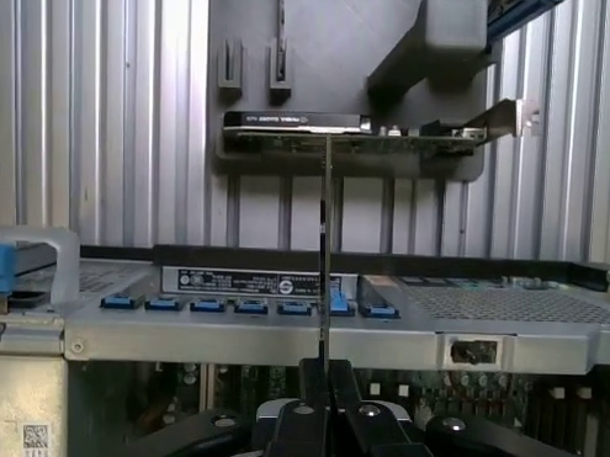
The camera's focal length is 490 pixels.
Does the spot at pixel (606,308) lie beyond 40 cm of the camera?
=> no
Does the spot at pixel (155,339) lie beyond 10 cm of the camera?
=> yes
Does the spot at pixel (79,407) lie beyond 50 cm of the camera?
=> no
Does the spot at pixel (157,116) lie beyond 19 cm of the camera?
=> yes
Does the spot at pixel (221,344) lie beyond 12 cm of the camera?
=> yes
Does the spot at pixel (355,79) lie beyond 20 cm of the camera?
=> yes
